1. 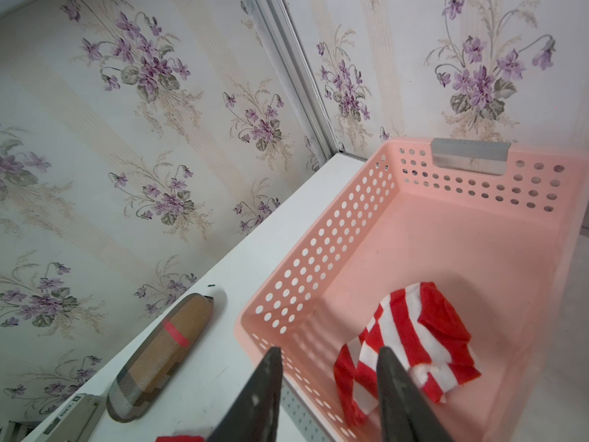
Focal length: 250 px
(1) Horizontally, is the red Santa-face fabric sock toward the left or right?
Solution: right
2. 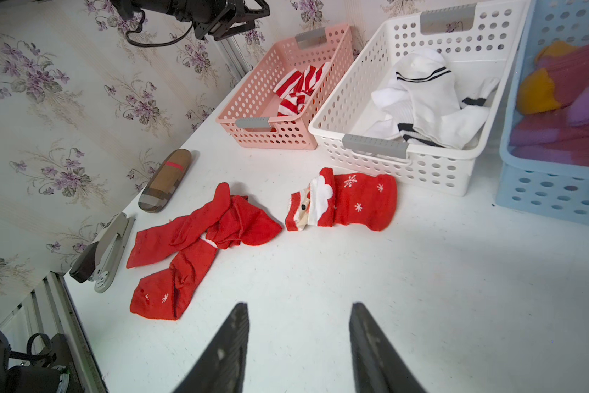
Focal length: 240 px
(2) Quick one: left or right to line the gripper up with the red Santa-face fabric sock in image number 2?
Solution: left
